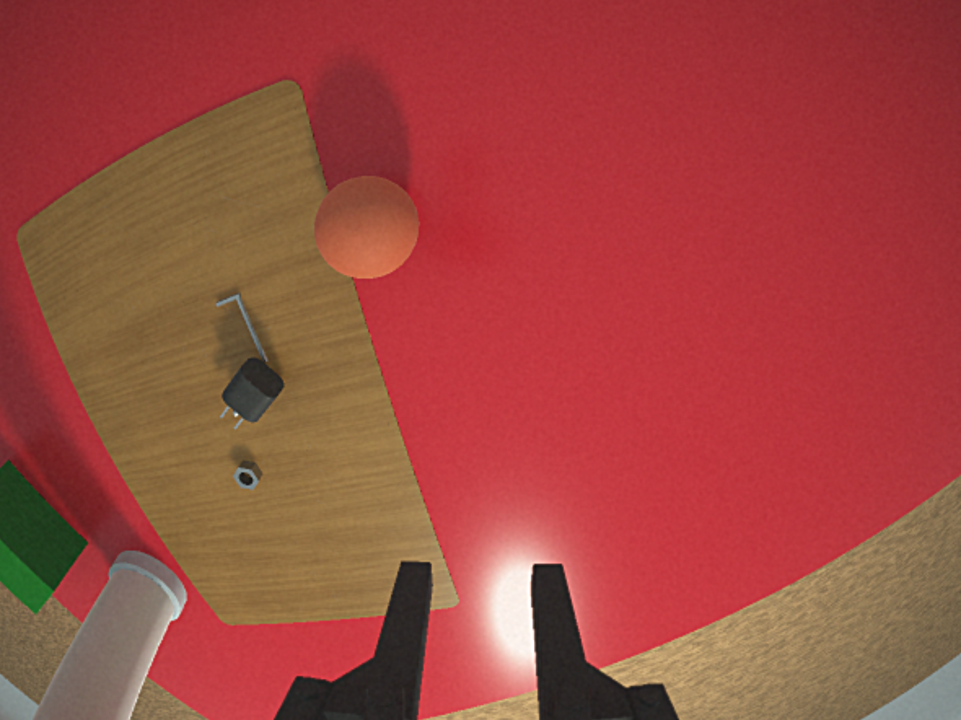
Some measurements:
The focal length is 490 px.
1. Compute the left/right, up/down and forward/back components of the move to the hex key seen at (246, 318), in the hand frame.
Looks like 15.6 cm to the left, 0.5 cm up and 20.3 cm forward.
2. From the wrist cam's point of view, where is the ball seen at (367, 227) relative to the gripper's aim, horizontally and vertically?
5.7 cm to the left and 6.4 cm up.
3. what's the side-to-side gap from the fingers to the nut seen at (243, 478)
It's 18.8 cm to the left.
4. For the next grasp on the plug seen at (251, 390), shift left or shift right?
Left, that's it.
5. please estimate depth for the plug seen at (251, 390)
It's 29.1 cm away.
6. How far is the fingertip position from the point at (538, 258)?
approx 22.1 cm
